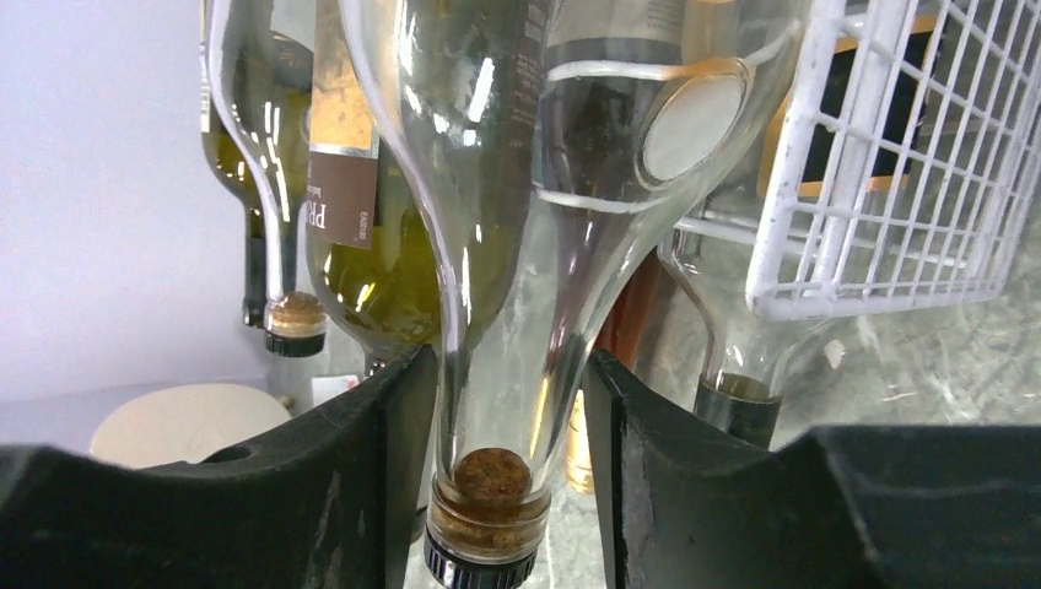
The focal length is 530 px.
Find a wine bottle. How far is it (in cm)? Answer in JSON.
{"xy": [226, 160], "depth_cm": 30.3}
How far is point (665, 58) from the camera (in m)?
0.100
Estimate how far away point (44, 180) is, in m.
0.480
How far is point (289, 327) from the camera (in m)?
0.254
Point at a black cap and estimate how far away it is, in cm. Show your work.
Position in the image: (287, 346)
Edge pixels: (265, 344), (323, 345)
Size in pixels = √((323 - 265)² + (345 - 344)²) = 58 px
Real size ≈ 2.7 cm
Depth = focal length × real size / size in pixels = 530 × 2.7 / 58 = 24.7 cm
